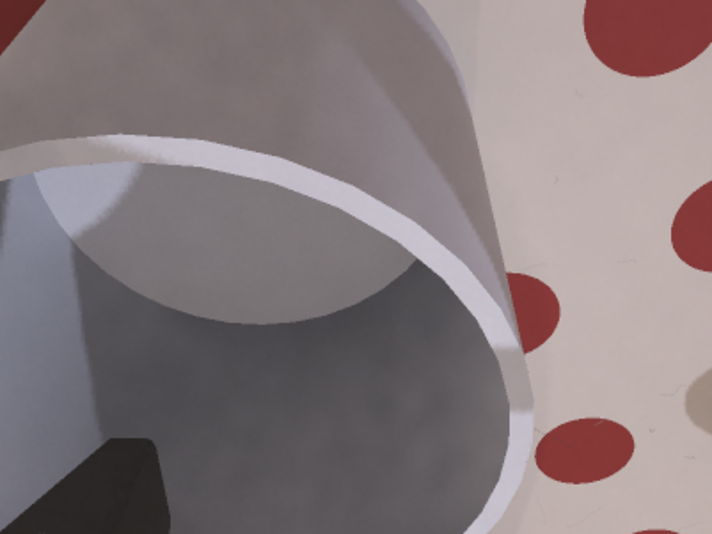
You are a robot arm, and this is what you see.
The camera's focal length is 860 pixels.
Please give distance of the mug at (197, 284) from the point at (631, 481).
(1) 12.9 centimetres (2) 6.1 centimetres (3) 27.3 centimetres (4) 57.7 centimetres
1
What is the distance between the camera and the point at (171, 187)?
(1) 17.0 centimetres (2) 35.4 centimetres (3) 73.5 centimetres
1
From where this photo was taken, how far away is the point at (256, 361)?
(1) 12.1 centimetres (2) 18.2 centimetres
2
